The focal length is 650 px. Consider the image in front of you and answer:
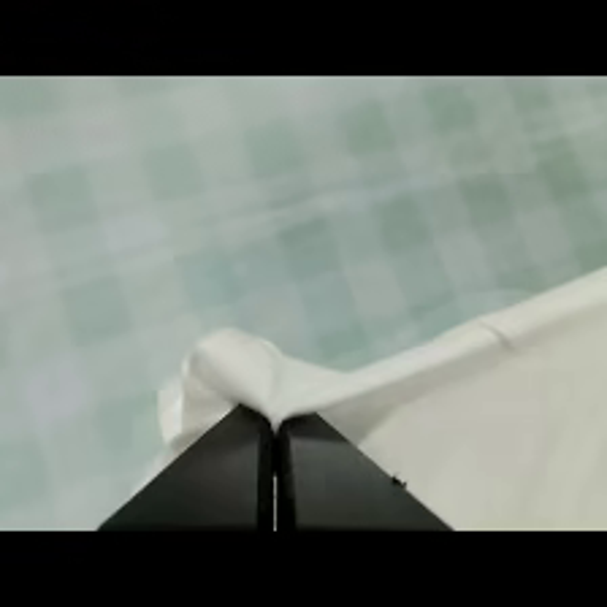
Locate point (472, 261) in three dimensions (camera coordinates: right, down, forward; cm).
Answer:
(14.4, -3.9, 49.2)

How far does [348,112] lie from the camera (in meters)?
0.492

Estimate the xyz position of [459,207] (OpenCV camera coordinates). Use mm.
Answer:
(135, -81, 498)

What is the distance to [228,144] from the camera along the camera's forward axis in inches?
18.29

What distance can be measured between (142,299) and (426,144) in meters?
0.248

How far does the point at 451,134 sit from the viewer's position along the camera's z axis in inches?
20.04

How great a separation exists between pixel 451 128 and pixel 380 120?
59mm

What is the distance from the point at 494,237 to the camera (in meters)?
0.500

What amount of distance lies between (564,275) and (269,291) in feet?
0.763

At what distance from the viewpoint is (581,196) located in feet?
1.709

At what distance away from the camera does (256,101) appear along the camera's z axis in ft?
1.560

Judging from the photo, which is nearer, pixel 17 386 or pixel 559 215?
pixel 17 386

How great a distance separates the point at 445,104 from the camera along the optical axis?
513 mm

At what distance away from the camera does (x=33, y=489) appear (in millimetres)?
391

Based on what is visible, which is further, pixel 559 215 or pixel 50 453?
pixel 559 215

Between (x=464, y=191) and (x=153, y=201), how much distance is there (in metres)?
0.237

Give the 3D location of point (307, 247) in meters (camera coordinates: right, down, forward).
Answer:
(0.018, -0.047, 0.463)

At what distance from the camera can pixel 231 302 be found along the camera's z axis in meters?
0.444

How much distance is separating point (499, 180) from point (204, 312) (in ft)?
0.843

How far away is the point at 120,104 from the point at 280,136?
0.376 ft
